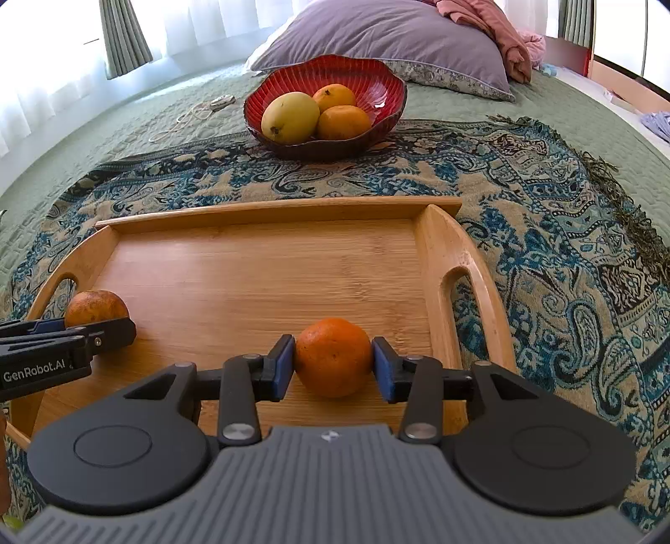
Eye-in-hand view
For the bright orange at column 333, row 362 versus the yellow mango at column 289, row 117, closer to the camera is the bright orange.
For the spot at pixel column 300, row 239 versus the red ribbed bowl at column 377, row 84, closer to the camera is the spot at pixel column 300, row 239.
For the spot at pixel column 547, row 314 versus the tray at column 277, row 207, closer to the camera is the spot at pixel column 547, row 314.
